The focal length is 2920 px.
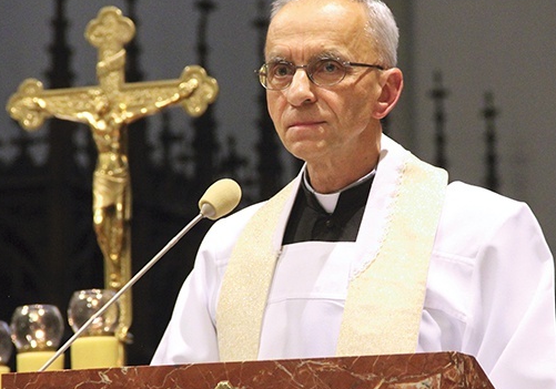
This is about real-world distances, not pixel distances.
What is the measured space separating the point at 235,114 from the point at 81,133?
0.88 meters

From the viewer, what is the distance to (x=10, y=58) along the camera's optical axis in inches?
598

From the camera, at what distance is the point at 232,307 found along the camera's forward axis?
24.2 ft

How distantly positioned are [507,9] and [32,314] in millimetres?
5621

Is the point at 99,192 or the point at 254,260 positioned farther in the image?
the point at 99,192

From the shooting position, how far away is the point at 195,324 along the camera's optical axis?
7590 mm

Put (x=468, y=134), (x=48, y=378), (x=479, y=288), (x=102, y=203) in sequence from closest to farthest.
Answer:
(x=48, y=378), (x=479, y=288), (x=102, y=203), (x=468, y=134)

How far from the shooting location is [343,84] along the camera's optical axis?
711cm

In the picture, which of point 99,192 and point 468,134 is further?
point 468,134

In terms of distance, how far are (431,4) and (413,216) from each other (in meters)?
6.50

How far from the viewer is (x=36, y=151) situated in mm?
14810

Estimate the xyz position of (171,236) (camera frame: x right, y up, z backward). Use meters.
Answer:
(-0.53, -0.21, -14.51)

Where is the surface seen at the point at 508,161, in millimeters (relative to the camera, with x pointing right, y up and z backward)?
(1047, 151, -13215)

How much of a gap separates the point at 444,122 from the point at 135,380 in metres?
8.22

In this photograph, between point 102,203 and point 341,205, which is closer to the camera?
point 341,205

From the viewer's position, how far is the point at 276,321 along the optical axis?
23.7ft

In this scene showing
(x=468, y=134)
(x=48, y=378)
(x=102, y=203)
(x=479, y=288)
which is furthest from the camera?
(x=468, y=134)

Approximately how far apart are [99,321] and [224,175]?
5759 mm

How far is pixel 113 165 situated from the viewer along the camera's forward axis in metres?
10.1

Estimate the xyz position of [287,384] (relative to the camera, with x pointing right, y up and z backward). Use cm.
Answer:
(2, -34, -519)

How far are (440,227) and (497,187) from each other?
615 cm

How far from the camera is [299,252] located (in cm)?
746

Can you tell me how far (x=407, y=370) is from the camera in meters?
5.08
